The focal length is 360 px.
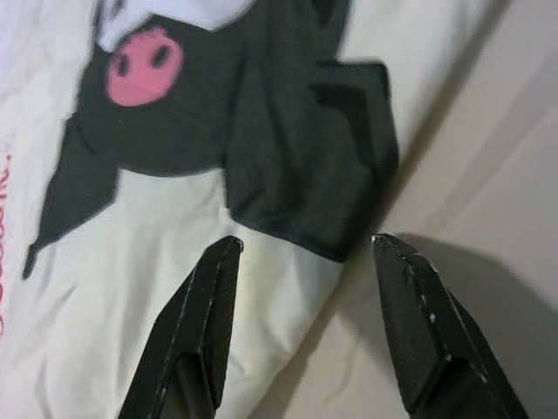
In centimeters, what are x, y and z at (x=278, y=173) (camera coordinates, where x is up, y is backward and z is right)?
(1.4, -12.8, -0.1)

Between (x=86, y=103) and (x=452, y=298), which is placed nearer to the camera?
(x=452, y=298)

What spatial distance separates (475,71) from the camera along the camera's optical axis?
0.111 m

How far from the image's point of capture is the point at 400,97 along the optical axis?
0.380ft

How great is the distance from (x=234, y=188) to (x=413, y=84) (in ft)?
0.234

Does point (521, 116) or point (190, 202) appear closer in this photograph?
point (521, 116)

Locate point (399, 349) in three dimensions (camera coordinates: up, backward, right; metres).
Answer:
(-0.034, -0.090, 0.030)

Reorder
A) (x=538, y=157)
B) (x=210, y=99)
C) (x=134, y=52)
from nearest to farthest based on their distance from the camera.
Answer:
(x=538, y=157) → (x=210, y=99) → (x=134, y=52)

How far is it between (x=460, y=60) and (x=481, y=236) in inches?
2.18

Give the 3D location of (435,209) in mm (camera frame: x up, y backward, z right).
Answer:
(1, -114, 49)

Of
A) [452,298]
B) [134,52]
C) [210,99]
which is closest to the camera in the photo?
[452,298]

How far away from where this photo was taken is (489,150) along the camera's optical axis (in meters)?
0.107

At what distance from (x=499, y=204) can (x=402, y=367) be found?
56 millimetres

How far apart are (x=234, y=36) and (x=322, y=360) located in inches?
5.08

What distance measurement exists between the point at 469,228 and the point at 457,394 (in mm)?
55

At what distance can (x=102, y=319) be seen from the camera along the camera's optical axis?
0.485ft

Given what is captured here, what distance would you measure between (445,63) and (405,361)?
90mm

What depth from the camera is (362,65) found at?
12.0 cm

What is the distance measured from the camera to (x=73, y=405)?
15.1 centimetres

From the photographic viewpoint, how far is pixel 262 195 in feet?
0.425

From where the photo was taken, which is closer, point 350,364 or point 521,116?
point 521,116

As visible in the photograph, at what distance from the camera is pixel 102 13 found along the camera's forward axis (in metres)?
0.188

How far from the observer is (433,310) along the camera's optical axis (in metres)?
0.074
